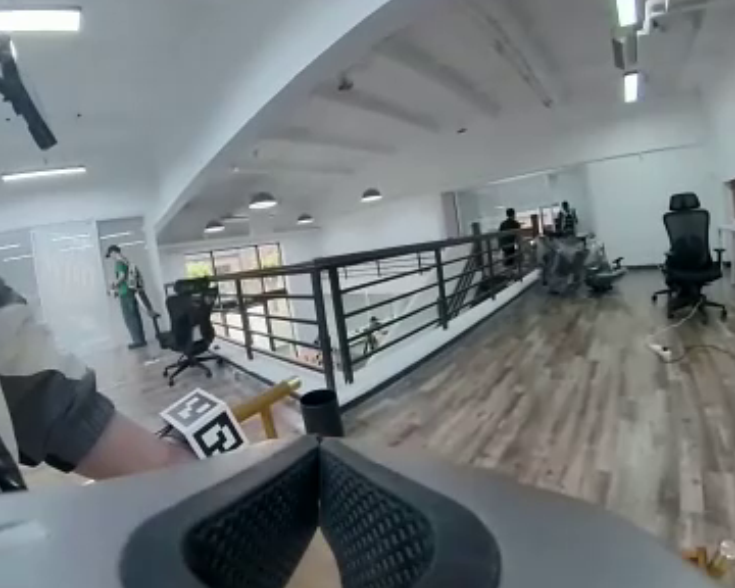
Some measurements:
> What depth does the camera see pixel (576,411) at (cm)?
156.8 cm
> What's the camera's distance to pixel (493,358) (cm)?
251.3 cm
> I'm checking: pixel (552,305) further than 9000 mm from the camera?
no
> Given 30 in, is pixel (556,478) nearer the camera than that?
no
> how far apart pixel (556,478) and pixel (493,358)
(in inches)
56.0 in
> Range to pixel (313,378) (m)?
2.257 m
